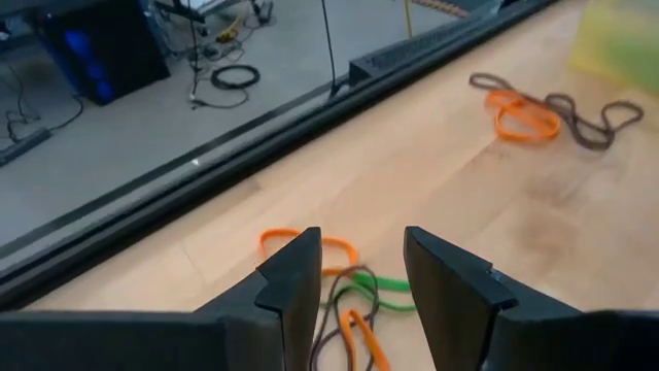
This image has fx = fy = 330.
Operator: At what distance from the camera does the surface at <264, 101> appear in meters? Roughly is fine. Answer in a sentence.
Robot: The depth is 1.88 meters.
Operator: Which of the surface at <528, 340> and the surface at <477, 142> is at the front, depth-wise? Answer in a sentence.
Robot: I'd say the surface at <528, 340>.
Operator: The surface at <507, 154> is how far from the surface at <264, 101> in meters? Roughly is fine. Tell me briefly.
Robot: Estimated: 1.74 meters.
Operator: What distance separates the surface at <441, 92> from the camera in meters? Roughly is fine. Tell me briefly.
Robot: About 0.36 meters from the camera.
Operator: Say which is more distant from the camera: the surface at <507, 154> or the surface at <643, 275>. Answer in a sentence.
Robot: That's the surface at <507, 154>.
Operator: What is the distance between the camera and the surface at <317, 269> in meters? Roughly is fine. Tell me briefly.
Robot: Roughly 0.09 meters from the viewpoint.
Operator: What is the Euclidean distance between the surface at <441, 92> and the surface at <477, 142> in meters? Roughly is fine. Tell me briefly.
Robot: Roughly 0.08 meters in a straight line.
